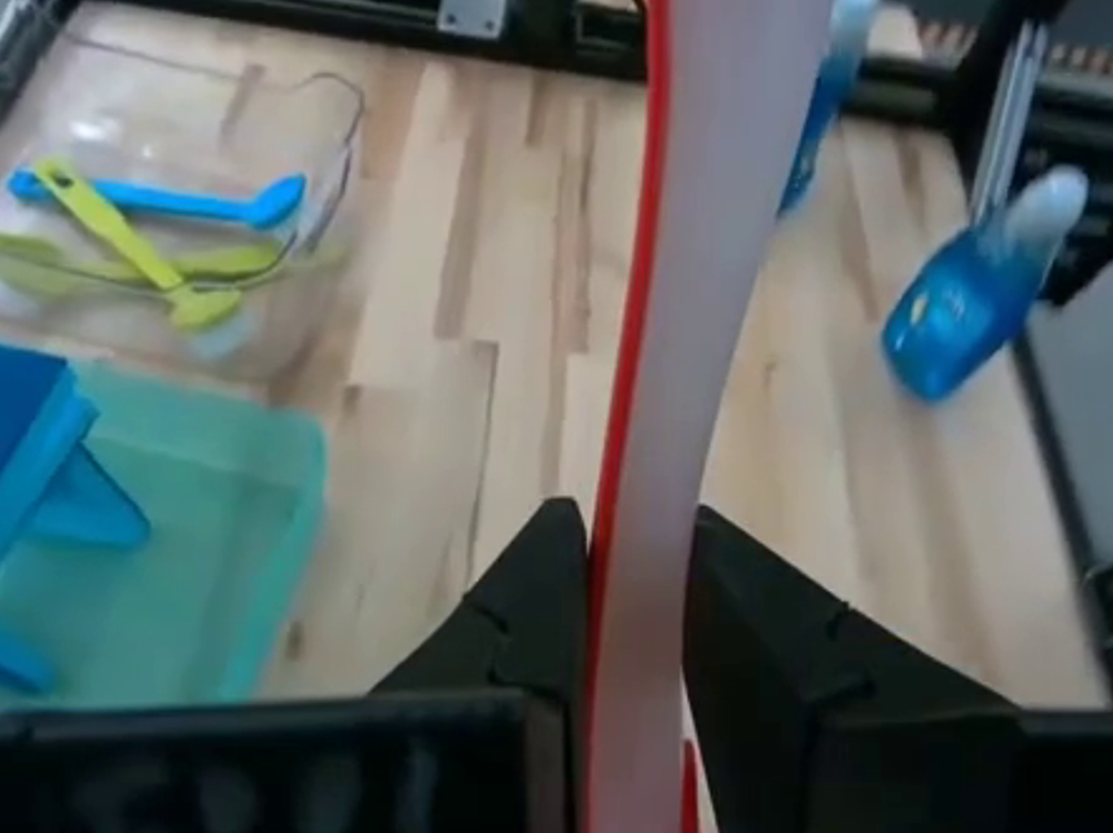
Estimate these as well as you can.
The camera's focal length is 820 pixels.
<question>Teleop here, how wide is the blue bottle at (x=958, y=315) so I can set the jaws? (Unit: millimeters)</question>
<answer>62 millimeters</answer>
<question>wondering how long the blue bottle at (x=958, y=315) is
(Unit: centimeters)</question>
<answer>16.1 centimeters</answer>
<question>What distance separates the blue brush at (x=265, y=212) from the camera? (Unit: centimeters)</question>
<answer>52.6 centimeters</answer>
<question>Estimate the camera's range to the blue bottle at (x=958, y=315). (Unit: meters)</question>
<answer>0.497 meters</answer>
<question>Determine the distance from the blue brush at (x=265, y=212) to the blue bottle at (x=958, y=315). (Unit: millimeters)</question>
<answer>441 millimeters</answer>
